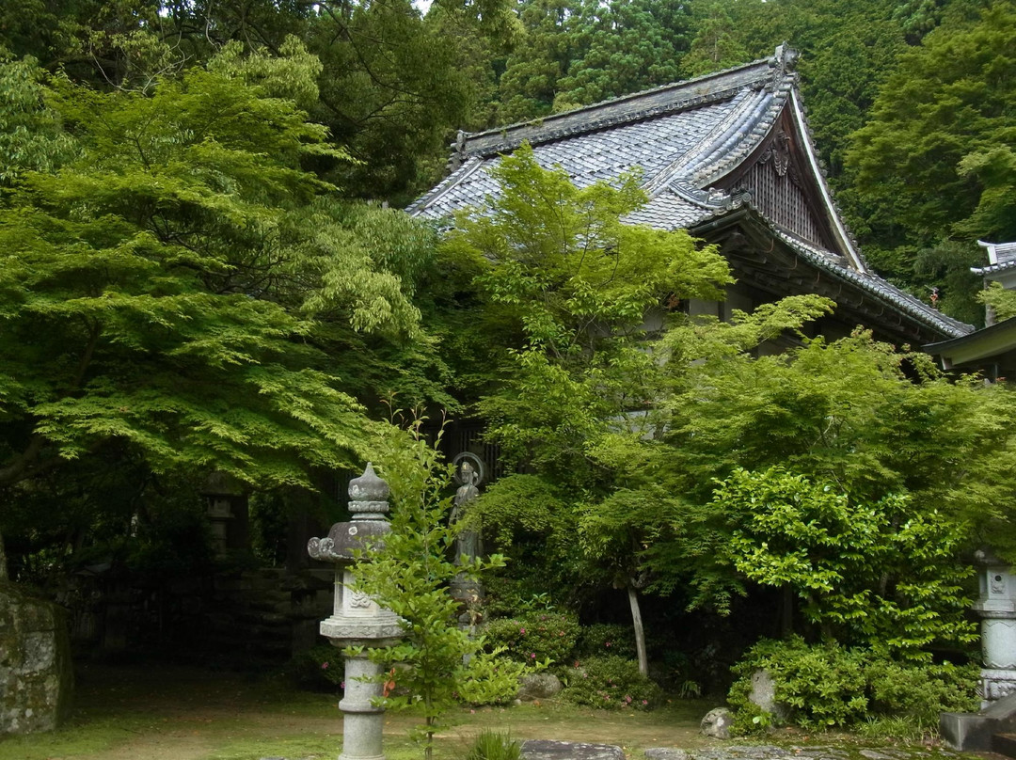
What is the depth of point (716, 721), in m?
9.148
